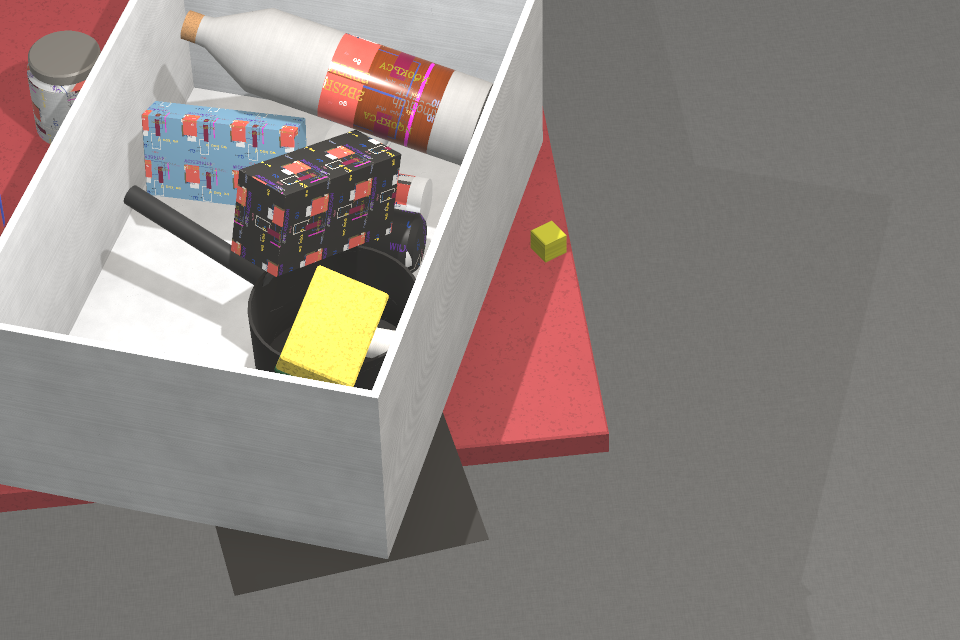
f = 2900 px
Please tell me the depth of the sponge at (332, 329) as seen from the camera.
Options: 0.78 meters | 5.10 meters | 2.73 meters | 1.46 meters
2.73 meters
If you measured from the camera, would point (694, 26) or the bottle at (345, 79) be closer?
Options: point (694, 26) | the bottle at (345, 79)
the bottle at (345, 79)
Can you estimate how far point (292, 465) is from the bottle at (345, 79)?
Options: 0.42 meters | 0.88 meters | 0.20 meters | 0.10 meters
0.42 meters
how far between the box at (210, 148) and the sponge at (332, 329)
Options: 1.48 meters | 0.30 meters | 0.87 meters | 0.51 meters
0.30 meters
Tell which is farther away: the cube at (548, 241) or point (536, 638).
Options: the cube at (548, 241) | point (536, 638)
point (536, 638)
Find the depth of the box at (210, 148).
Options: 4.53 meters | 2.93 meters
2.93 meters
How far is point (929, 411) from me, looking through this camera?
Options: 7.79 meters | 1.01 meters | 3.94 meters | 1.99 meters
3.94 meters
